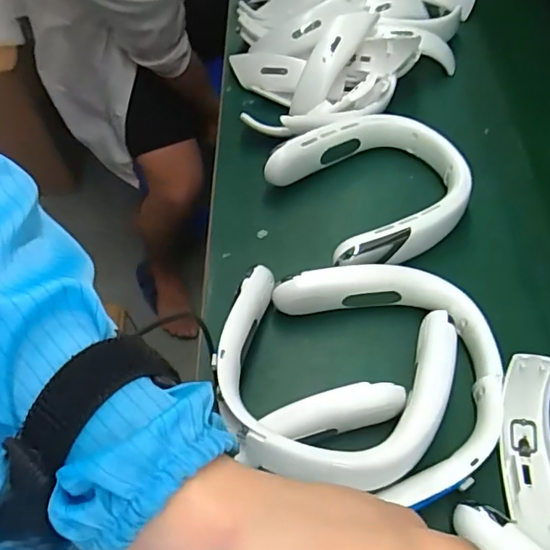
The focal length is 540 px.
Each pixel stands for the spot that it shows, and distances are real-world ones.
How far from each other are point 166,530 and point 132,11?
2.835 feet

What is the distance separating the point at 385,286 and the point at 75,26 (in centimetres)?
78.3

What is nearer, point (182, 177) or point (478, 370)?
point (478, 370)

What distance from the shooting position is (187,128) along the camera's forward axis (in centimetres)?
109.1

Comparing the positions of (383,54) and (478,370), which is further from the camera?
(383,54)

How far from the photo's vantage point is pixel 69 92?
3.670 feet

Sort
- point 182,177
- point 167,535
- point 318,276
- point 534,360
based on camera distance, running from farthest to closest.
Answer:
point 182,177
point 318,276
point 534,360
point 167,535

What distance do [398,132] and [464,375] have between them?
0.309 meters

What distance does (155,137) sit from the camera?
110.8 centimetres

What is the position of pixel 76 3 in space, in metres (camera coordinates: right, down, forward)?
(-0.342, -0.466, 0.926)

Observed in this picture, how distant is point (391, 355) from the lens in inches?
21.96

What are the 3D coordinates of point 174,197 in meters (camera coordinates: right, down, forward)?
(-0.204, -0.158, 1.093)

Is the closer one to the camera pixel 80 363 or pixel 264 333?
pixel 80 363

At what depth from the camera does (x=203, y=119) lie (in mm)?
1071

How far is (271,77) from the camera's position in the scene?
28.84 inches

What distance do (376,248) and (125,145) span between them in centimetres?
74.7

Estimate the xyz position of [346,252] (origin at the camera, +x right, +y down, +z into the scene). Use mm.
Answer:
(73, -22, 548)

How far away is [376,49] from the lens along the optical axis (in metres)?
0.706

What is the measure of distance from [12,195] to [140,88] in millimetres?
903

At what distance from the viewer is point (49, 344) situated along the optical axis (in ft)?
0.598

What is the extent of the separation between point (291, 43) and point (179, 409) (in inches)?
26.85

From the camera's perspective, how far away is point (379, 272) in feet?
1.751

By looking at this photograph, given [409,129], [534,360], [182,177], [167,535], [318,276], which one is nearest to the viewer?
[167,535]
